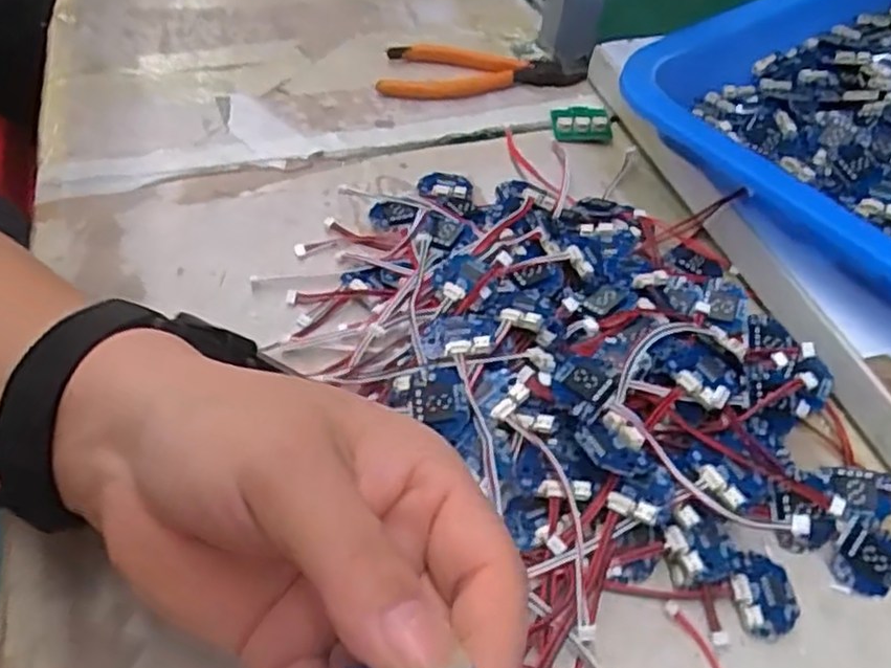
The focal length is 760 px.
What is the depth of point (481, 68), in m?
0.478
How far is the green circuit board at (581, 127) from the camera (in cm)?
45.3
